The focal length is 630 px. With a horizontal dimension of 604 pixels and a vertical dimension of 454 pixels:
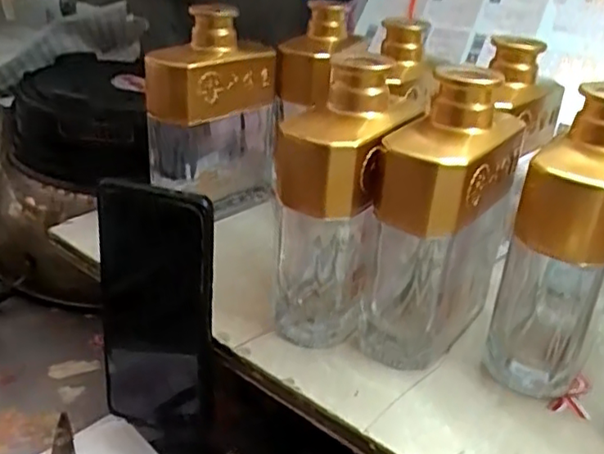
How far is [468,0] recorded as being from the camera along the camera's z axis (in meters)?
0.707

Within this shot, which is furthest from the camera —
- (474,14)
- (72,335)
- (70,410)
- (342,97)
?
(474,14)

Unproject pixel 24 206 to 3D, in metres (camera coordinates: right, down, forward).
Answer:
(-0.294, -0.022, 0.668)

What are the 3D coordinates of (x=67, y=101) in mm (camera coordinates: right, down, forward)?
(-218, -117, 586)

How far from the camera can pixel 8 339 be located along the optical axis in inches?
23.21

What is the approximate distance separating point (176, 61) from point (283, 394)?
0.251 meters

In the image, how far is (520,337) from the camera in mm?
386

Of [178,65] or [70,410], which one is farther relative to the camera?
[70,410]

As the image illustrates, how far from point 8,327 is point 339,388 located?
0.388m

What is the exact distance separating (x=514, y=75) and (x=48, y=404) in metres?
0.442

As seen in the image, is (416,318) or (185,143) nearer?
(416,318)

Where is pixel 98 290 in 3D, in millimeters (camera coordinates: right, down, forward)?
(-199, 62, 618)

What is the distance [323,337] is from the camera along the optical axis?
0.399 m

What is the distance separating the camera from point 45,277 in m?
0.631

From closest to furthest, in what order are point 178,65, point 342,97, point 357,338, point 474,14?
1. point 342,97
2. point 357,338
3. point 178,65
4. point 474,14

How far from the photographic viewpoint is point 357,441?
33.7 centimetres

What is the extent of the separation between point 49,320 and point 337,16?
40.0 cm

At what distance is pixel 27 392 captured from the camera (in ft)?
1.731

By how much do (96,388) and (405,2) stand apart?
54.9cm

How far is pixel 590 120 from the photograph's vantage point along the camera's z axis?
0.337 metres

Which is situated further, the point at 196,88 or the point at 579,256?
the point at 196,88

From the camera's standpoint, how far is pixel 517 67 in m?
0.442

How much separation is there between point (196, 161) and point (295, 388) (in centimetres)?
24.8
